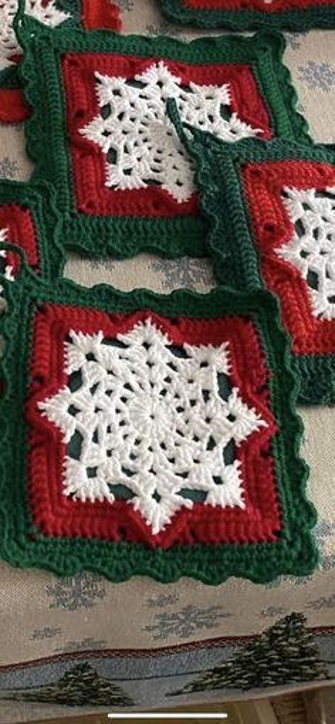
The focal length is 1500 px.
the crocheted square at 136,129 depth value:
27.4 in.
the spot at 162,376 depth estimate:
24.6 in.
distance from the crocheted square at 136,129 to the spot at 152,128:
0.3 in.
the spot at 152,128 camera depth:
27.5 in.
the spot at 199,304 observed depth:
25.5 in.
